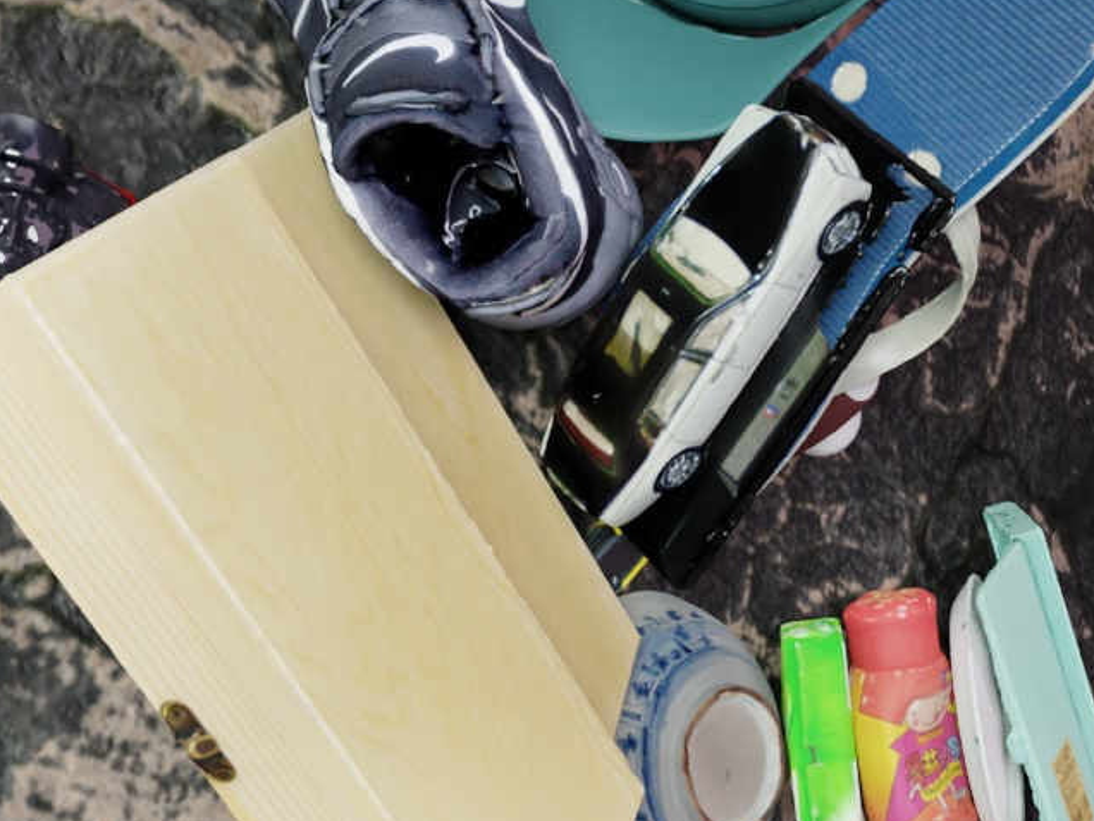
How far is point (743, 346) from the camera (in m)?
0.568
